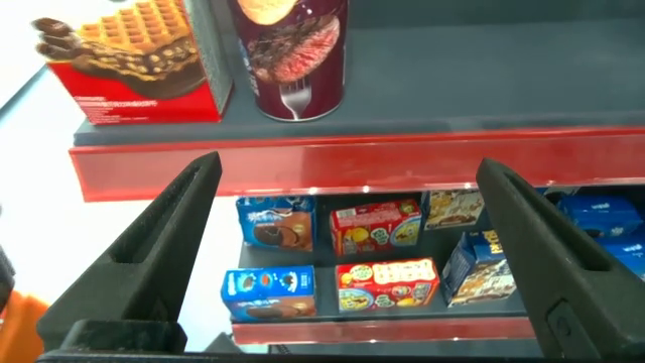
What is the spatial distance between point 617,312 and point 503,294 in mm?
468

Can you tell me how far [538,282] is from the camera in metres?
0.09

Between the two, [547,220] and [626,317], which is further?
[547,220]

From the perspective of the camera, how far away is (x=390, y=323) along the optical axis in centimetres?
47.1

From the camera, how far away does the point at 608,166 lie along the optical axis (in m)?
0.23

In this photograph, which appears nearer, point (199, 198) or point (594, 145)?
point (199, 198)

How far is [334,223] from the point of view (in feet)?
1.61

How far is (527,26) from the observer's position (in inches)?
11.88

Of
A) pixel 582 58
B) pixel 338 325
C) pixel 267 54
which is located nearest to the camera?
pixel 267 54

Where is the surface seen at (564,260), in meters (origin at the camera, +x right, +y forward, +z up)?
(0.058, 0.079, -0.018)

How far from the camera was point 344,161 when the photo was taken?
0.22 meters

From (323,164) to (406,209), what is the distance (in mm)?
300

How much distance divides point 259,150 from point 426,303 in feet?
1.21

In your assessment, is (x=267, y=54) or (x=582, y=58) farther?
(x=582, y=58)

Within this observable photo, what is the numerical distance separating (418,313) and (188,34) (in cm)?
44.2

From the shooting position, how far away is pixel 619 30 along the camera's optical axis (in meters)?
0.29

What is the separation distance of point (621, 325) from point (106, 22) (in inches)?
9.24

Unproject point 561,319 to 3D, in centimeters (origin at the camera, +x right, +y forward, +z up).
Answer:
(5.7, 7.8, -3.2)

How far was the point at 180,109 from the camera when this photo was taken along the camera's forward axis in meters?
0.21

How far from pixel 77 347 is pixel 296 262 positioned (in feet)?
1.59

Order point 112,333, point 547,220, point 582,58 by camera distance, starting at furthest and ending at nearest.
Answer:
point 582,58 → point 547,220 → point 112,333

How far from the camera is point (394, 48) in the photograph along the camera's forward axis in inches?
11.06

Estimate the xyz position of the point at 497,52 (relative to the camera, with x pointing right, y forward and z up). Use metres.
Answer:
(0.147, 0.274, 0.111)
